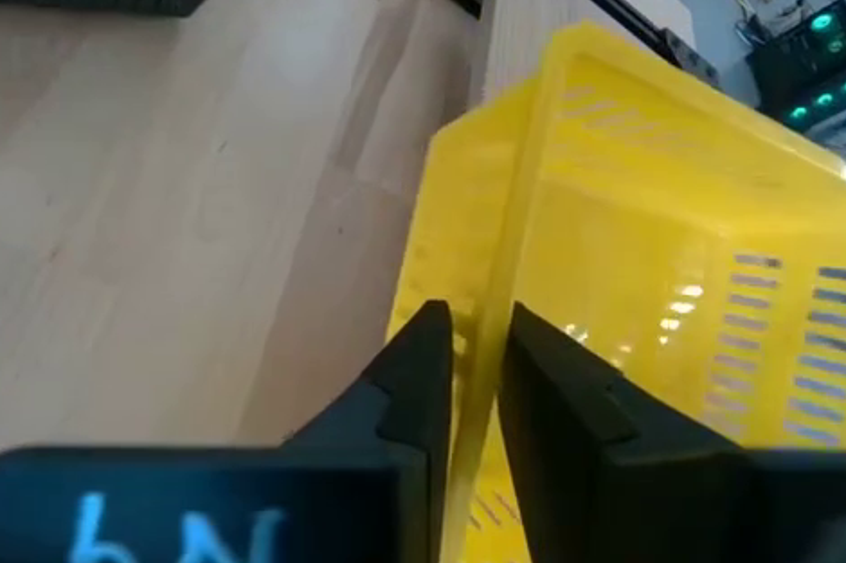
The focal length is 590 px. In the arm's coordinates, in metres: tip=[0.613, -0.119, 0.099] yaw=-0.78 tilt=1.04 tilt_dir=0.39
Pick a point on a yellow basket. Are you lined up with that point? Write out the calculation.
Yellow basket: at (679, 281)
Spot straight below the gripper: (461, 338)
Offset right in the picture: about 0.110 m
Offset up in the picture: about 0.051 m
Picture right, in the arm's axes = (cos(yaw), sin(yaw)) = (cos(-0.78), sin(-0.78)) = (0.711, -0.703)
Picture up, in the arm's axes = (-sin(yaw), cos(yaw)) = (0.703, 0.711)
Move = offset right * picture right + offset up * picture up = 0.110 * (0.711, -0.703) + 0.051 * (0.703, 0.711) = (0.114, -0.041) m
Goal = tip + move = (0.613, -0.119) + (0.114, -0.041) = (0.727, -0.160) m
Distance to move = sqrt(0.114^2 + (-0.041)^2) = 0.121 m
Lined up (within 0.02 m)? 0.121 >= 0.02, so no
